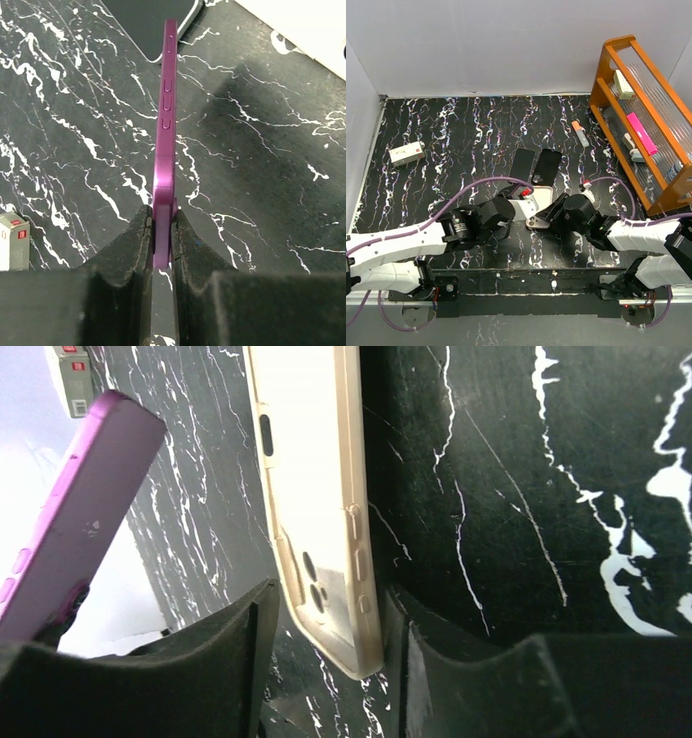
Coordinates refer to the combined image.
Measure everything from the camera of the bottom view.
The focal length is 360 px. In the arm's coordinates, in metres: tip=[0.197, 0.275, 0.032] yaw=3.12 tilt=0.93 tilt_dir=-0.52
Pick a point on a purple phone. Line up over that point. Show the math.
Purple phone: pixel (73, 509)
Where the gripper would land: (327, 587)
Error right in the picture ≈ -0.100 m
Error up in the picture ≈ 0.024 m
Picture right, in the arm's axes = (cos(yaw), sin(yaw)) = (cos(3.12), sin(3.12)) = (-1.000, 0.022)
Picture up, in the arm's axes = (-sin(yaw), cos(yaw)) = (-0.022, -1.000)
Move = error right × picture right + error up × picture up = -0.100 × (-1.000, 0.022) + 0.024 × (-0.022, -1.000) = (0.099, -0.026) m
Goal = tip + move = (0.197, 0.275) + (0.099, -0.026) = (0.296, 0.249) m
Length of the move = √(0.099² + (-0.026)²) = 0.102 m
Lined up to begin with (within 0.02 m)? 0.102 ≥ 0.02, so no
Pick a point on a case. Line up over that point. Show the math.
Case: pixel (314, 493)
Where the gripper would land: (327, 587)
Error right in the picture ≈ -0.007 m
Error up in the picture ≈ 0.040 m
Picture right, in the arm's axes = (cos(yaw), sin(yaw)) = (cos(3.12), sin(3.12)) = (-1.000, 0.022)
Picture up, in the arm's axes = (-sin(yaw), cos(yaw)) = (-0.022, -1.000)
Move = error right × picture right + error up × picture up = -0.007 × (-1.000, 0.022) + 0.040 × (-0.022, -1.000) = (0.006, -0.040) m
Goal = tip + move = (0.197, 0.275) + (0.006, -0.040) = (0.203, 0.235) m
Length of the move = √(0.006² + (-0.040)²) = 0.040 m
Lined up to begin with (within 0.02 m)? 0.040 ≥ 0.02, so no
